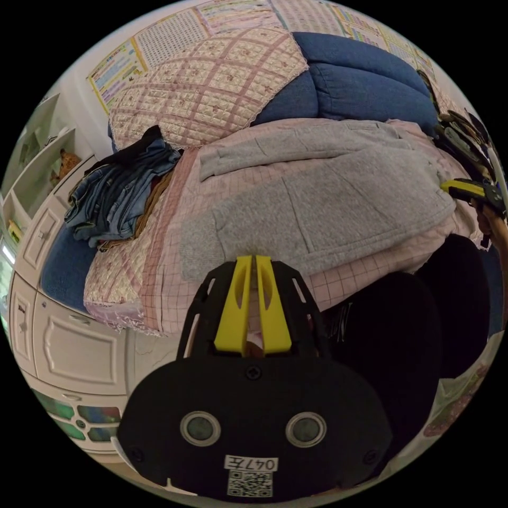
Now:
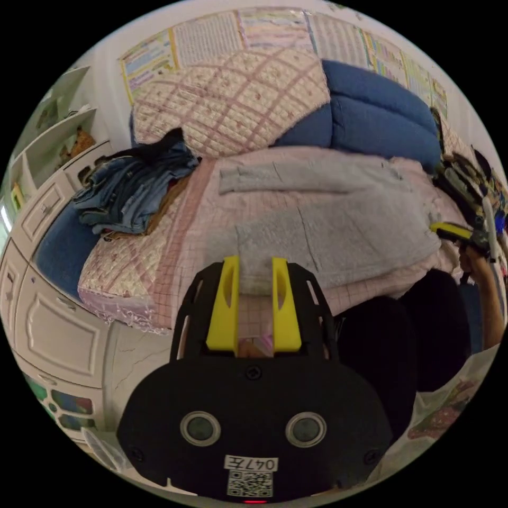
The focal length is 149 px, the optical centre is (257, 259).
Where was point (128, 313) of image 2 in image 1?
[126, 318]
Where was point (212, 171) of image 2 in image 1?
[194, 160]
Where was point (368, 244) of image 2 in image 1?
[372, 209]
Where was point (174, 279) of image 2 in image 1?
[157, 279]
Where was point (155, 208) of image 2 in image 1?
[140, 209]
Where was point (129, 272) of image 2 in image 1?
[121, 278]
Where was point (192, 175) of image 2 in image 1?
[175, 169]
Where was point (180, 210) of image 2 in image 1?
[164, 206]
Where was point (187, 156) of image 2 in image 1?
[167, 151]
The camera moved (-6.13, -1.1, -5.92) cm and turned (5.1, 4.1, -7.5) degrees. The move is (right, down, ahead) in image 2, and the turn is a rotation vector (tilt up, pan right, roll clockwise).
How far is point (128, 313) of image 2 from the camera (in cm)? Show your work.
Same point in image 1: (126, 318)
Lens distortion: too large to triangulate
Depth by eye ≈ 38.3 cm
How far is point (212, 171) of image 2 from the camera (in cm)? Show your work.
Same point in image 1: (194, 160)
Lens distortion: too large to triangulate
Depth by eye ≈ 72.5 cm
